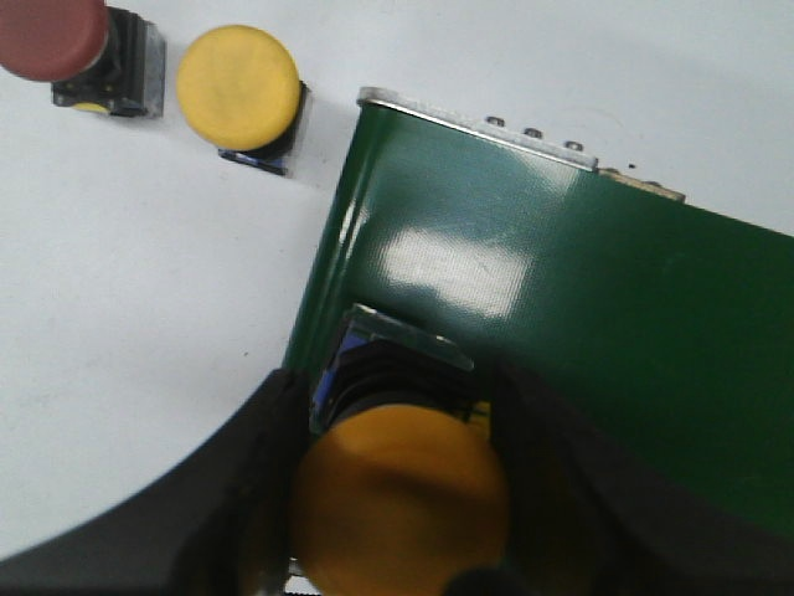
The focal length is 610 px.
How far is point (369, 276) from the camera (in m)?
0.199
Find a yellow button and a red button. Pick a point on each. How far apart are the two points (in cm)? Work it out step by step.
Yellow button: at (238, 83), depth ≈ 18.8 cm
Red button: at (51, 37), depth ≈ 18.4 cm
Gap across the image ≈ 5.7 cm
Depth gap = 18.8 − 18.4 = 0.4 cm
Straight-line distance = √(gap across the image² + depth gap²) = √(5.7² + 0.4²) = 5.7 cm
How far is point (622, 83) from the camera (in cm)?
27.0
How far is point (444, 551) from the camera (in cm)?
10.2
